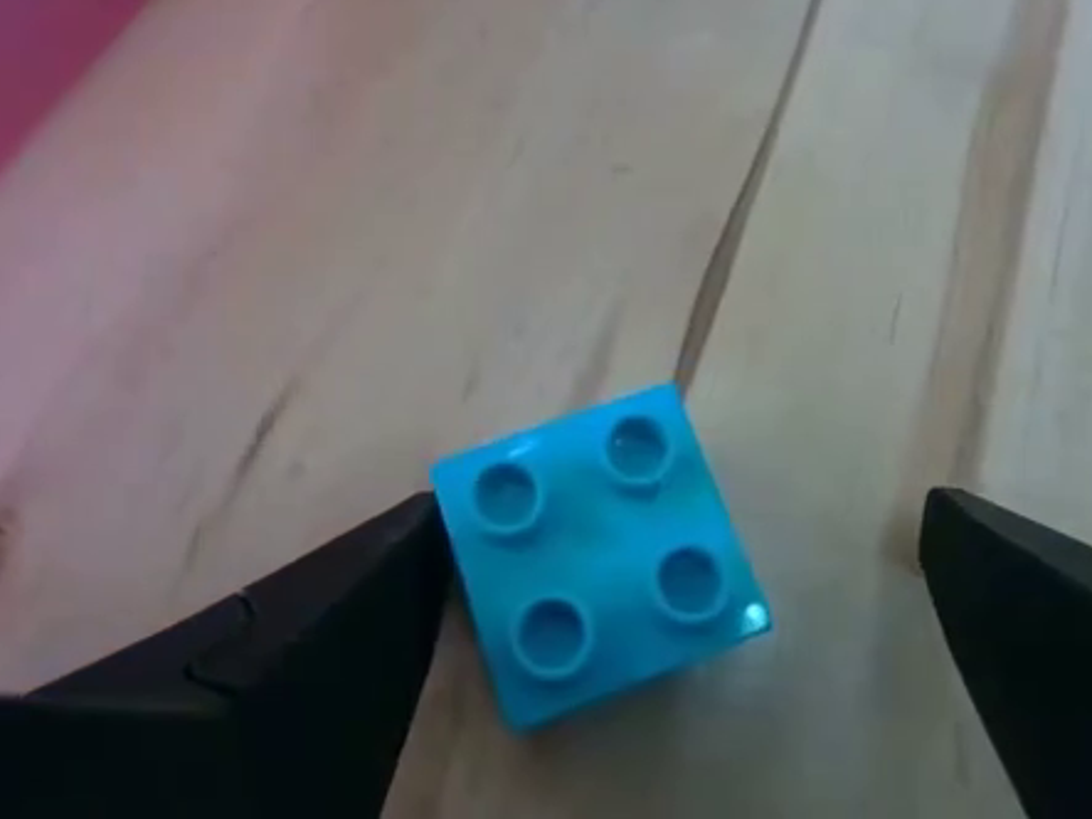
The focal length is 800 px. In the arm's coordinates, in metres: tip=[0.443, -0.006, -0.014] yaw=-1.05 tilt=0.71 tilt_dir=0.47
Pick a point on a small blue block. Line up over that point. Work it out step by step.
Small blue block: pixel (600, 556)
Where the gripper would land: (691, 522)
Gap right in the image ~ -0.013 m
Gap up in the image ~ -0.007 m
Image right, in the arm's axes = (cos(yaw), sin(yaw)) = (cos(-1.05), sin(-1.05)) = (0.498, -0.867)
Image up, in the arm's axes = (-sin(yaw), cos(yaw)) = (0.867, 0.498)
Move = gap right * image right + gap up * image up = -0.013 * (0.498, -0.867) + (-0.007) * (0.867, 0.498) = (-0.013, 0.008) m
Target = tip + move = (0.443, -0.006) + (-0.013, 0.008) = (0.430, 0.002) m
Distance to move = sqrt((-0.013)**2 + 0.008**2) = 0.015 m
Lined up already (within 0.02 m)? 0.015 < 0.02, so yes
